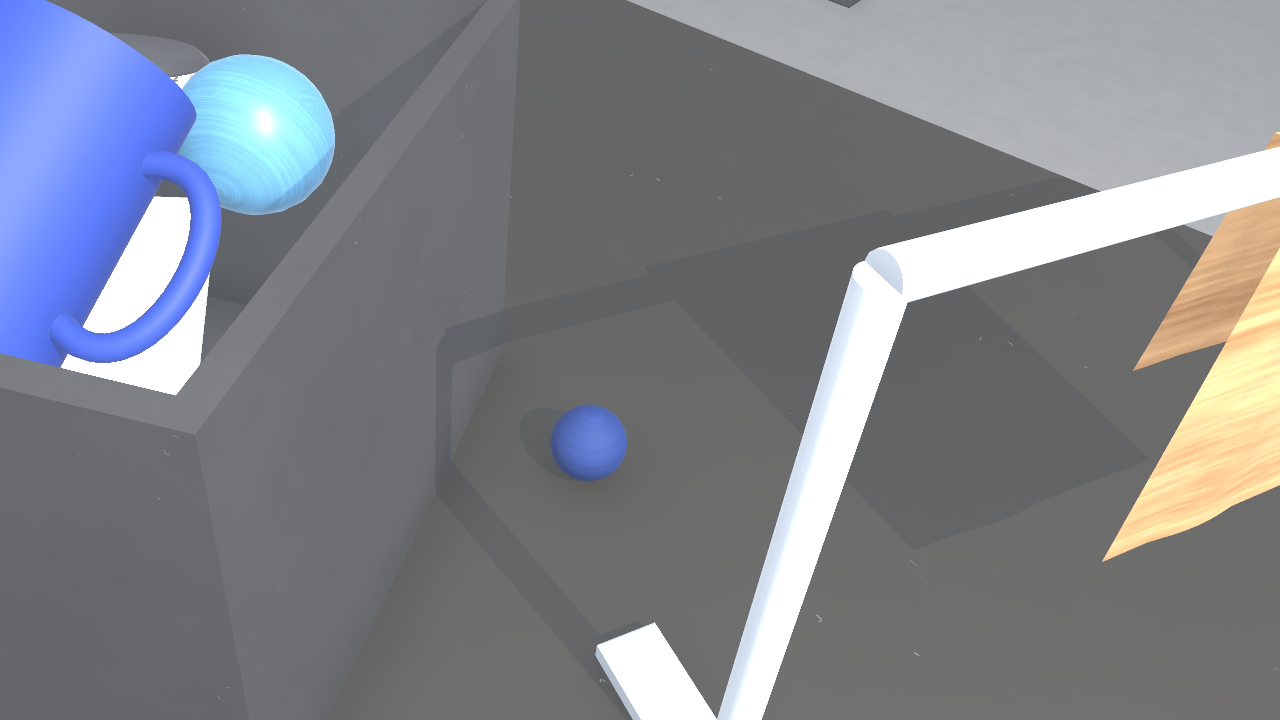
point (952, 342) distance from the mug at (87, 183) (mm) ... 522
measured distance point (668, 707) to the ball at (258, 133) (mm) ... 293
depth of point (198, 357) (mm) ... 494
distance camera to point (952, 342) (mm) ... 727
